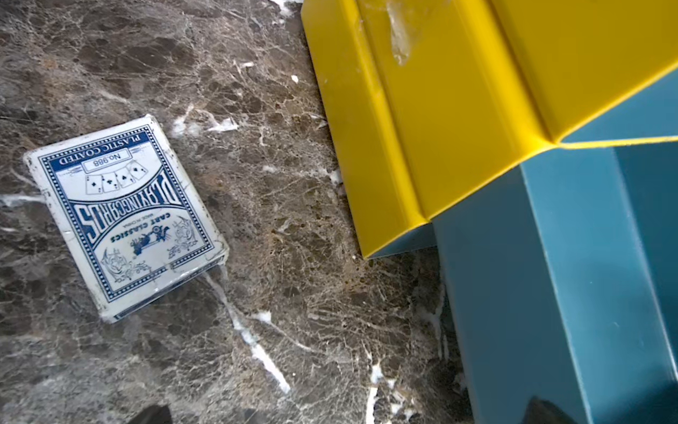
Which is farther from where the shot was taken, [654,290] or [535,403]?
[654,290]

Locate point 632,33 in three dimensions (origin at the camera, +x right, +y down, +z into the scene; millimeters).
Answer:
(81, -46, 98)

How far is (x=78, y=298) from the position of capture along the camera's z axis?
18.8cm

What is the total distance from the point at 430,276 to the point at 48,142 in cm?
25.7

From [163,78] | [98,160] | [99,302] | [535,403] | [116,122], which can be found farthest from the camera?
[163,78]

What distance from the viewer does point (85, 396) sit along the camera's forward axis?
17.5cm

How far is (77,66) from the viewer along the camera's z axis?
0.755 ft

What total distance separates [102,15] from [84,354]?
8.12 inches

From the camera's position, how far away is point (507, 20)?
133mm

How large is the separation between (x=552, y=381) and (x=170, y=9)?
0.32m

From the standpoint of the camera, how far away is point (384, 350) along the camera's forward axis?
23.7 cm

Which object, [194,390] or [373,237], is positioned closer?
[194,390]

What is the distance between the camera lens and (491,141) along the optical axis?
139 millimetres

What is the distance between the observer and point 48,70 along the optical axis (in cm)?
22.3

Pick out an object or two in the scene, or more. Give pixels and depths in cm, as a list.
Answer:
- blue playing-card box [126,218]: 19.2 cm

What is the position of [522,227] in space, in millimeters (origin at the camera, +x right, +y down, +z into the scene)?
(70, 6, 136)

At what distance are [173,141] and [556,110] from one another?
21.4 centimetres

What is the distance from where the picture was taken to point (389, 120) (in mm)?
204
